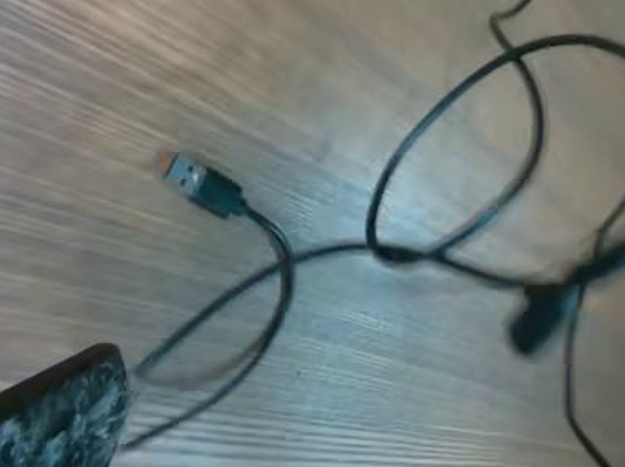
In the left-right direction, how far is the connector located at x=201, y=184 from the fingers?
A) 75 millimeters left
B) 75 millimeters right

A) 75 millimeters left

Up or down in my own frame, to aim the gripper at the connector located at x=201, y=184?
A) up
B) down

B) down

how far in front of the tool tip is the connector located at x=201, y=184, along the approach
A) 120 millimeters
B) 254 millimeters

A) 120 millimeters

